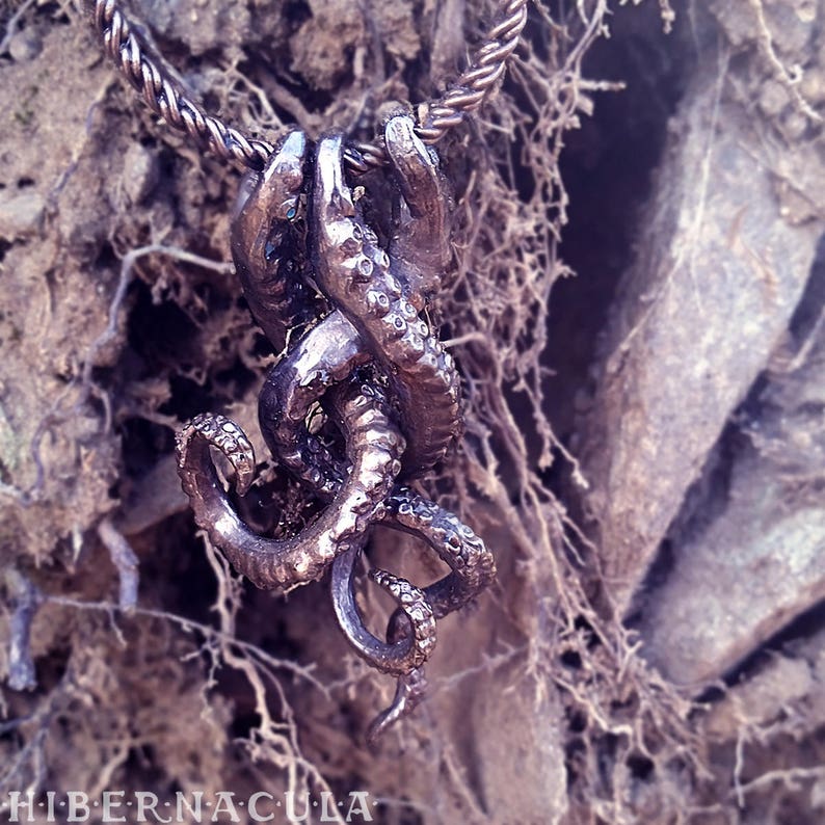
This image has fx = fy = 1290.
[request] Report the longest visible dimension of the tentacle pendant. Round it. Tell me briefly.
[reply] The true length of the tentacle pendant, not its pixel size, is 5 centimeters.
[request] In this image, is the tentacle pendant narrower than 1 centimeter? Reply YES or NO.
[reply] NO
[request] What's the range from the camera to the tentacle pendant? Round it. Tell me briefly.
[reply] The estimated depth of the tentacle pendant from the camera is 12 centimeters.
